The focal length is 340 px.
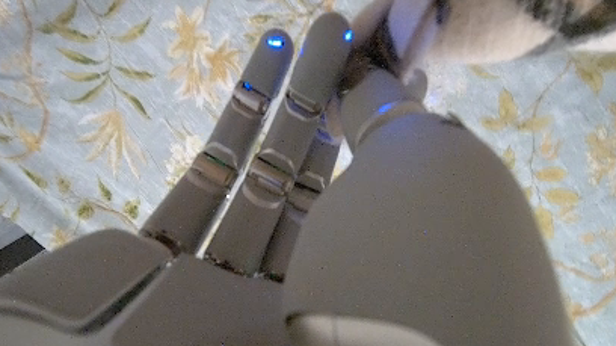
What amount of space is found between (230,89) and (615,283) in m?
0.521

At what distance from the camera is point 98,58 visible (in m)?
0.457

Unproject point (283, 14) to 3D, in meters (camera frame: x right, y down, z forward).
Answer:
(-0.028, -0.163, 0.390)

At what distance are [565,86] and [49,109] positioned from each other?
2.179ft

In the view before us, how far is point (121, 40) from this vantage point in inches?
17.39

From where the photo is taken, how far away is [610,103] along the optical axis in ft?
1.153

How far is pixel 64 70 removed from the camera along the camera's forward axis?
0.474 m

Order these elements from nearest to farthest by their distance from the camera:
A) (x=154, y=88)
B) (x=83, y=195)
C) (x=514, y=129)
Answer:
(x=514, y=129)
(x=154, y=88)
(x=83, y=195)

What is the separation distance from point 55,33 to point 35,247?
1.160 metres

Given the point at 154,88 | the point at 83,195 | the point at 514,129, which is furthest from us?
the point at 83,195

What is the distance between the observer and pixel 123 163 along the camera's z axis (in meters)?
0.502

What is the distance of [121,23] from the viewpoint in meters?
0.434

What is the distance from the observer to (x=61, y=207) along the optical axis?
556 mm

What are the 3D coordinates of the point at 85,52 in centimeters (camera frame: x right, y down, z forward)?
(-29.9, -14.8, 45.8)

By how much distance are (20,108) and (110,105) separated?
164 millimetres

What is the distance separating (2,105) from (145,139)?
9.68 inches

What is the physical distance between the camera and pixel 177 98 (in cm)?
45.1

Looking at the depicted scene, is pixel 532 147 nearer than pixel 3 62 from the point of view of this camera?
Yes

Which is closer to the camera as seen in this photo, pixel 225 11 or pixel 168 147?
pixel 225 11

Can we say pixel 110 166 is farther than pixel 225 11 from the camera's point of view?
Yes

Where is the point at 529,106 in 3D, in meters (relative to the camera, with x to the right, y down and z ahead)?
(0.235, -0.064, 0.367)

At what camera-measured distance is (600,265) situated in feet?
1.319

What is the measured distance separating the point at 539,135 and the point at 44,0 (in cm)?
62.5
